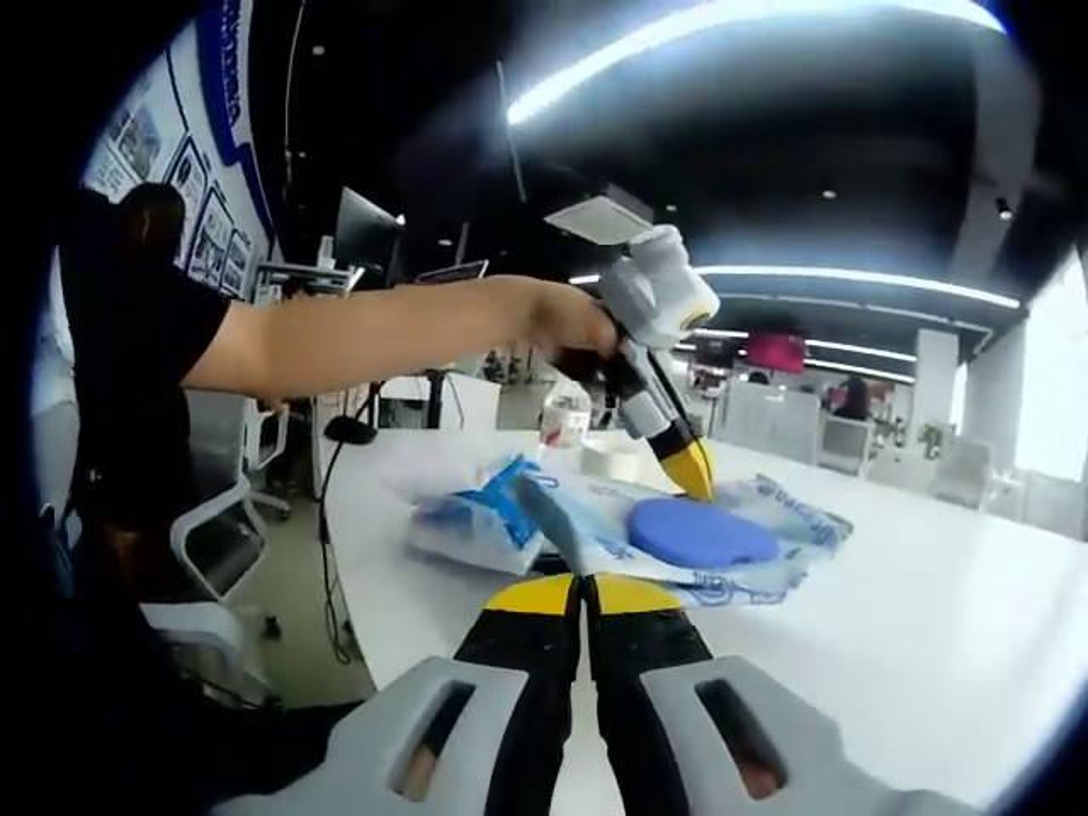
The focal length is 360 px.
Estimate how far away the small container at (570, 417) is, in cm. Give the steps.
Physical span ≈ 6.3 cm
Edge pixels: (540, 421), (589, 426)
Span in pixels = √((589 − 540)² + (426 − 421)²) = 49 px
Distance from the camera = focal length × physical span / span in pixels = 360 × 6.3 / 49 = 46.3 cm
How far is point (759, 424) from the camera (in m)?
1.547
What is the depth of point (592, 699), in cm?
14.9
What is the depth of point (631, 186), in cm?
287.2
